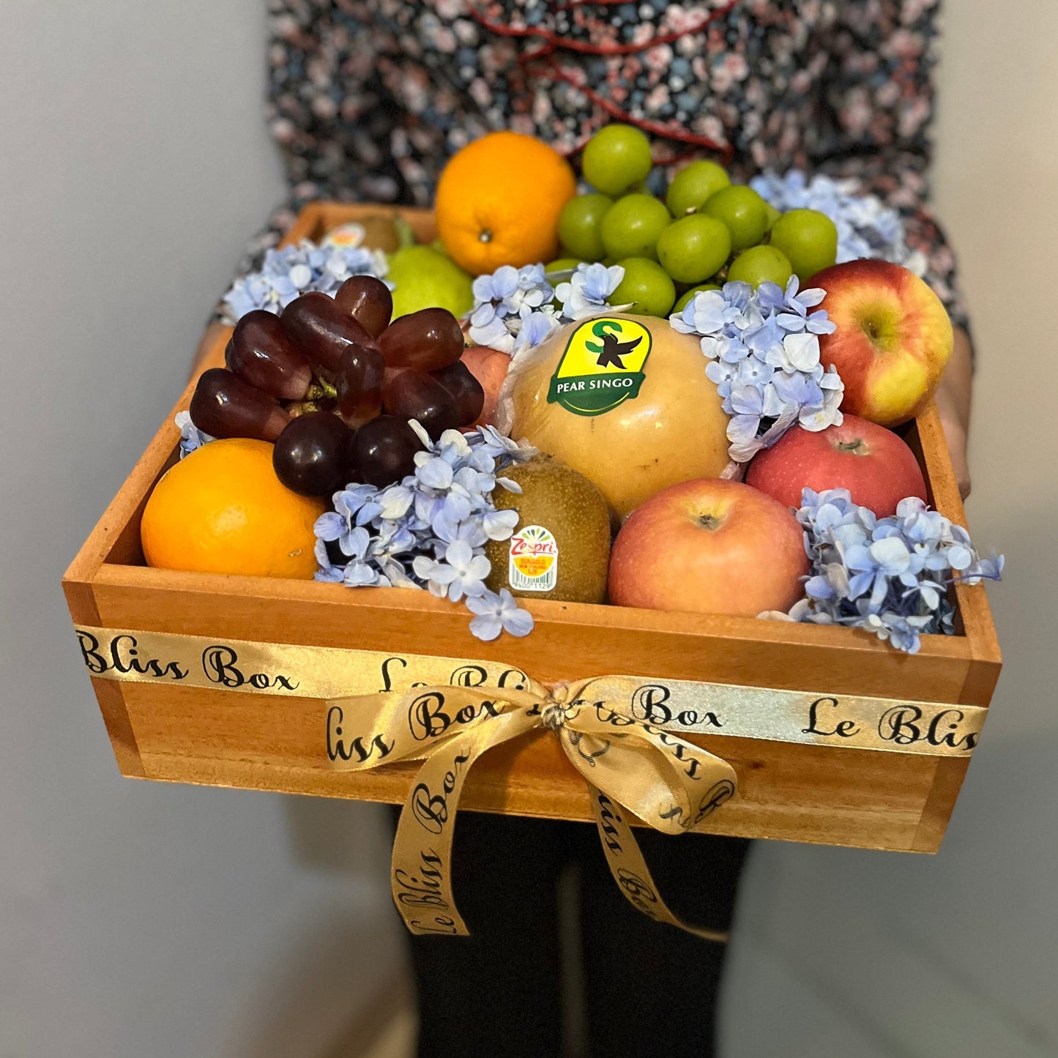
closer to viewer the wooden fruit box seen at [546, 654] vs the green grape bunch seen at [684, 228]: wooden fruit box
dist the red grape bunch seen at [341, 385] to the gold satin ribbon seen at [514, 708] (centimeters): 14.4
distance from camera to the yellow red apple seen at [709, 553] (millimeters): 551
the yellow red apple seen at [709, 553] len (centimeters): 7.3
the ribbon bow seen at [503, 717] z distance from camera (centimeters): 55.5
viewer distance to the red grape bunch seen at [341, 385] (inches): 22.9
